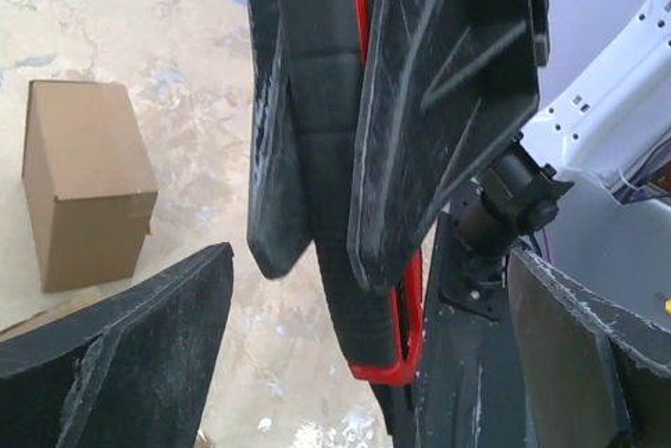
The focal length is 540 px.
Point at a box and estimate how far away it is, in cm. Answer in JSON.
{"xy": [89, 178], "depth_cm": 34.2}
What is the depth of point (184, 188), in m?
0.500
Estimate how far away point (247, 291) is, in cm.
45.8
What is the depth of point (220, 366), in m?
0.404
